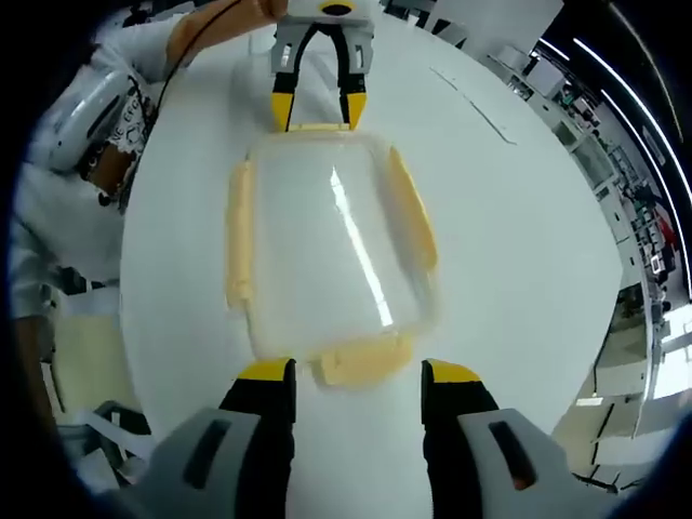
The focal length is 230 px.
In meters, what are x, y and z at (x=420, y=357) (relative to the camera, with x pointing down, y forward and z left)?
(0.071, 0.158, -0.046)

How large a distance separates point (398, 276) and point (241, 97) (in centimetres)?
30.2

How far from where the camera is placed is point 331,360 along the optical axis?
5.62 inches

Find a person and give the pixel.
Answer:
[76, 162]

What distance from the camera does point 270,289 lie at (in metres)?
0.151

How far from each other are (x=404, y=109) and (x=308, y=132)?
0.527ft

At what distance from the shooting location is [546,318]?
0.668 feet

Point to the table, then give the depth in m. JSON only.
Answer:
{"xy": [470, 104], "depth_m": 0.354}

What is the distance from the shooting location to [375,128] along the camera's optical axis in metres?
0.236

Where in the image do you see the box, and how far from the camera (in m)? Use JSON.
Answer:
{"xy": [330, 244], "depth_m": 0.172}

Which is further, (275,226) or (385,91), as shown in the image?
(385,91)

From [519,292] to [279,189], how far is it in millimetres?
262

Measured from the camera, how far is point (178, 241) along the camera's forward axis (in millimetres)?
143

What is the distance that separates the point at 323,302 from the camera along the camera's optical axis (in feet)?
0.515

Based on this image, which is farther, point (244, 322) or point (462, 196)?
point (462, 196)

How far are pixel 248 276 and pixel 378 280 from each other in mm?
97

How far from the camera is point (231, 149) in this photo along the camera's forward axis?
0.602 feet

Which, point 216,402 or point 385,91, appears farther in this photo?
point 385,91

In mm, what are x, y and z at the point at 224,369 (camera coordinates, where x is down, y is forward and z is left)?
(73, 124, 92)

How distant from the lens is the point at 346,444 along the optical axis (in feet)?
0.407
